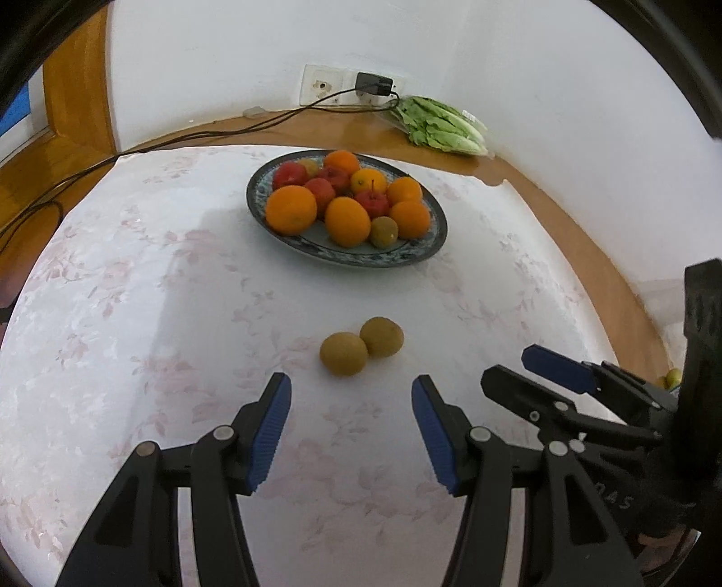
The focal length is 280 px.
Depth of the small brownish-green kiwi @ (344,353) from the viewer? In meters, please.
Estimated at 0.139 meters.
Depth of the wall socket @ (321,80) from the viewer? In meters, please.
Estimated at 0.383 meters.
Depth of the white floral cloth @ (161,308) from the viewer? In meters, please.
Estimated at 0.145 meters.
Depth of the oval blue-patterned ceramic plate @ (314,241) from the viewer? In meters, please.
Estimated at 0.196 meters.
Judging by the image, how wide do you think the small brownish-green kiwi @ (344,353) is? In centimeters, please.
2.4 centimeters
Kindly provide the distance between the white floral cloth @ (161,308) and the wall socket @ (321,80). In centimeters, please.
I get 48.7 centimeters.
